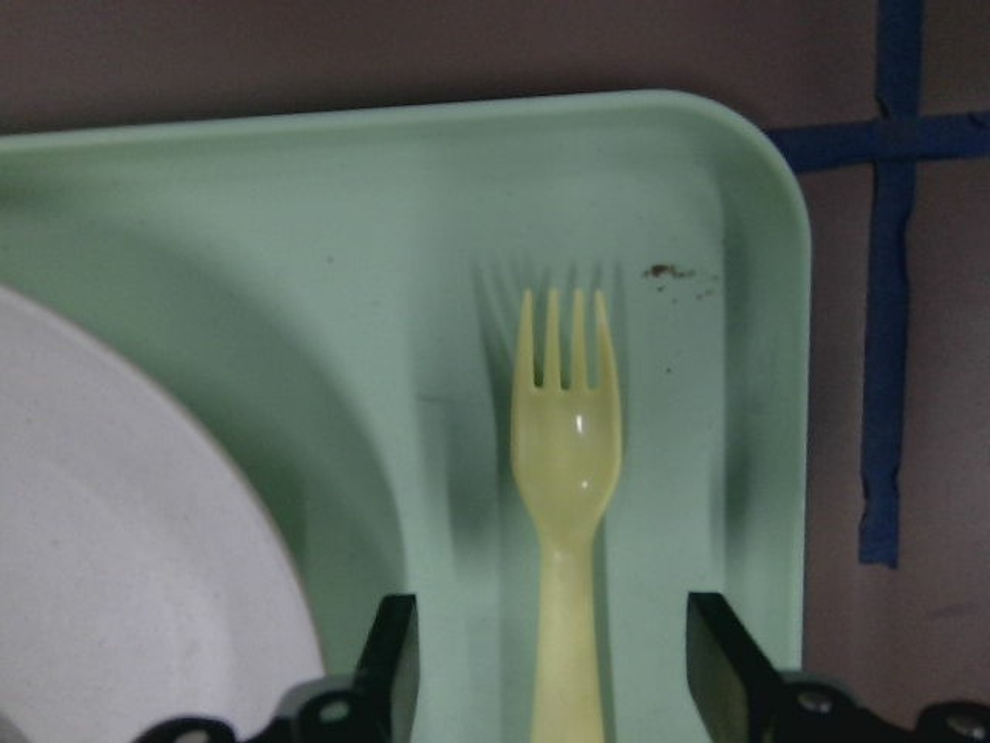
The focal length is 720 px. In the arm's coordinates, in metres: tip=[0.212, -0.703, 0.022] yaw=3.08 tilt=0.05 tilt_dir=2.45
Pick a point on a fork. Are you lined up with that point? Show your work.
Fork: at (565, 426)
Going straight down, the gripper lands at: (547, 610)
Offset right in the picture ≈ 0.004 m
Offset up in the picture ≈ 0.045 m
Picture right, in the arm's axes = (cos(yaw), sin(yaw)) = (cos(3.08), sin(3.08)) = (-0.998, 0.062)
Picture up, in the arm's axes = (-sin(yaw), cos(yaw)) = (-0.062, -0.998)
Move = offset right * picture right + offset up * picture up = 0.004 * (-0.998, 0.062) + 0.045 * (-0.062, -0.998) = (-0.007, -0.045) m
Goal = tip + move = (0.212, -0.703) + (-0.007, -0.045) = (0.205, -0.748) m
Distance to move = sqrt((-0.007)^2 + (-0.045)^2) = 0.046 m
Lined up (within 0.02 m)? 0.046 >= 0.02, so no
